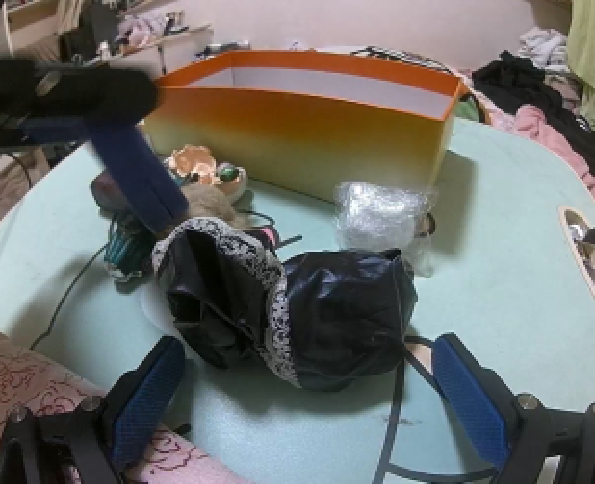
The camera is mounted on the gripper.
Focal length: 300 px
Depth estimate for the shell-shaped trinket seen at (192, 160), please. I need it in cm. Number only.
18.8
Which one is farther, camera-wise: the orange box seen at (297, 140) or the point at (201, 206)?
orange box seen at (297, 140)
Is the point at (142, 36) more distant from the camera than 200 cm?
no
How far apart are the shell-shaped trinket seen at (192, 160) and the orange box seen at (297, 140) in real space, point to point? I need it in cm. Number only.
7.7
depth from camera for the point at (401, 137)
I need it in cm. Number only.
12.9
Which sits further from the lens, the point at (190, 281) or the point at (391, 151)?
point at (391, 151)
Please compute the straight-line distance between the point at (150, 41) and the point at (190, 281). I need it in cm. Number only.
168.2
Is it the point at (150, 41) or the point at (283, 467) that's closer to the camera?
point at (283, 467)
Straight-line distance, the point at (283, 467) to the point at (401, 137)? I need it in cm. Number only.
14.5
